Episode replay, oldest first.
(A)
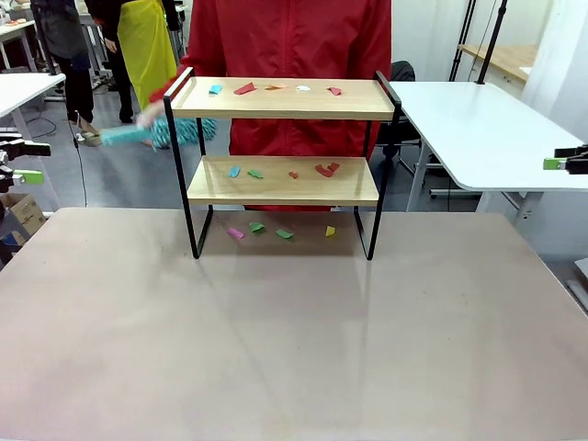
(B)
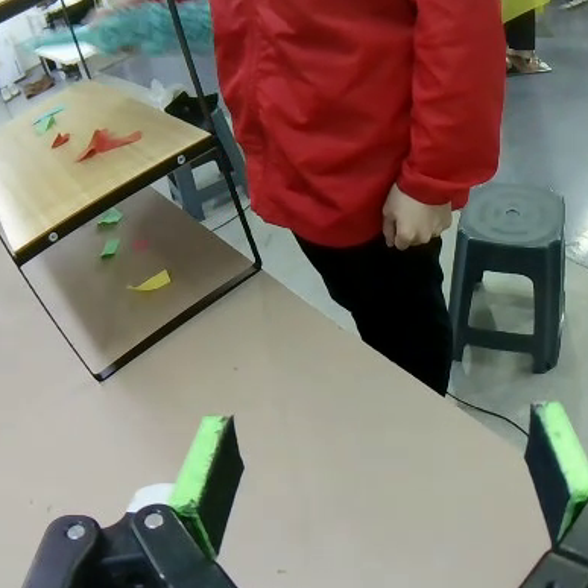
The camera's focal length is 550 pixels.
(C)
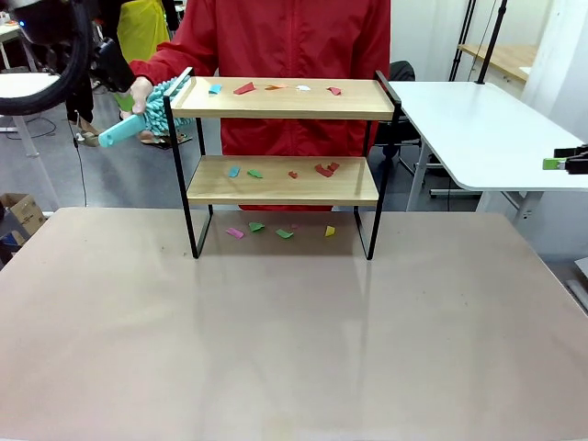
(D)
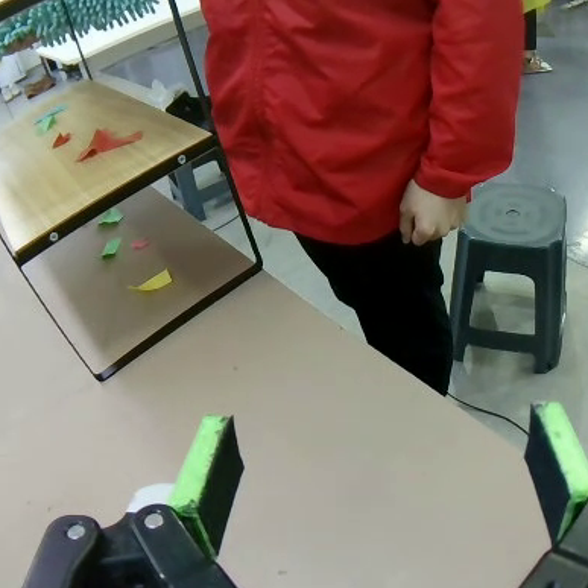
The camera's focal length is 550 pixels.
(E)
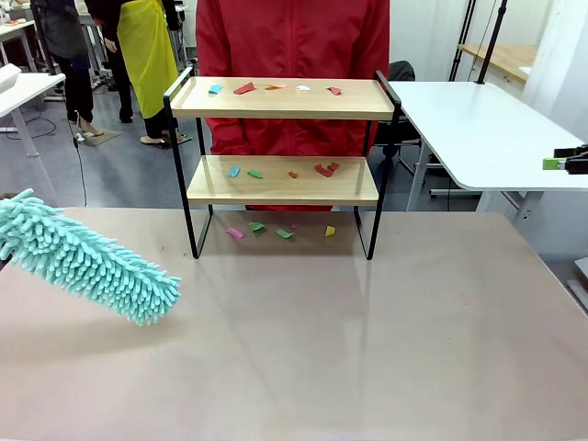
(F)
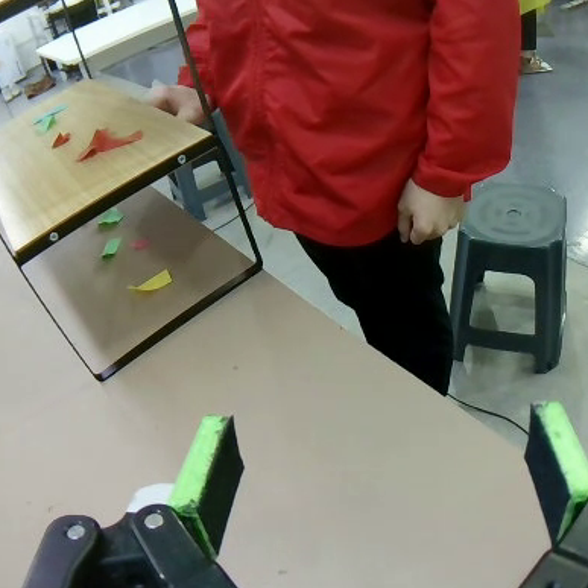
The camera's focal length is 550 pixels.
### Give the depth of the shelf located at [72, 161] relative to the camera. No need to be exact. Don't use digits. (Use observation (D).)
nineteen inches

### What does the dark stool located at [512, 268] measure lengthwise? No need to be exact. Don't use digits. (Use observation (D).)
seventeen inches

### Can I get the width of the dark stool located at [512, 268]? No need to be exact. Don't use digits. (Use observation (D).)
eleven inches

